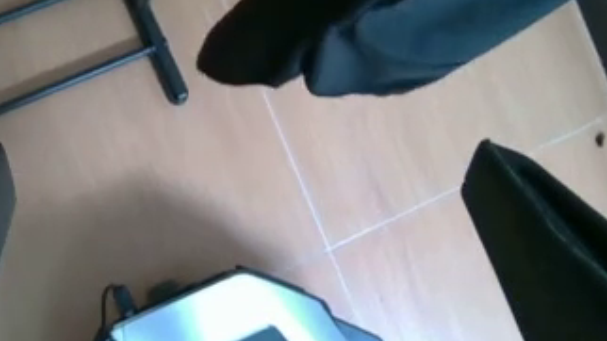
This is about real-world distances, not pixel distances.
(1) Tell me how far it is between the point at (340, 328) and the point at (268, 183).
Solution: Close to 0.37 metres.
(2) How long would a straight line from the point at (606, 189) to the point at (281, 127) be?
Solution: approx 0.81 metres
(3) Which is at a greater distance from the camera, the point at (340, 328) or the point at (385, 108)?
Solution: The point at (385, 108) sits farther back.
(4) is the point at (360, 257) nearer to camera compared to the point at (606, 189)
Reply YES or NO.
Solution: YES
